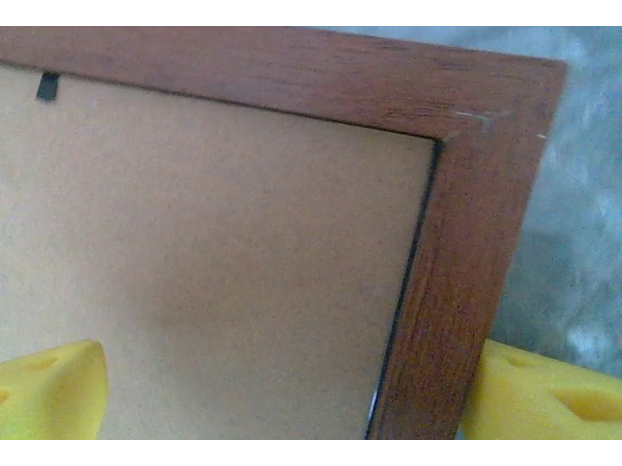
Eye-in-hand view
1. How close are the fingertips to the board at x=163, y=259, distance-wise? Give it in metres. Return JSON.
{"estimate_m": 0.039}
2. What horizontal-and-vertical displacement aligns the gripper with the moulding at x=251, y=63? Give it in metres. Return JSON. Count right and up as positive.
{"right_m": -0.005, "up_m": 0.060}
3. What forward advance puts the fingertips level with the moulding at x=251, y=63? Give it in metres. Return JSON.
{"estimate_m": 0.021}
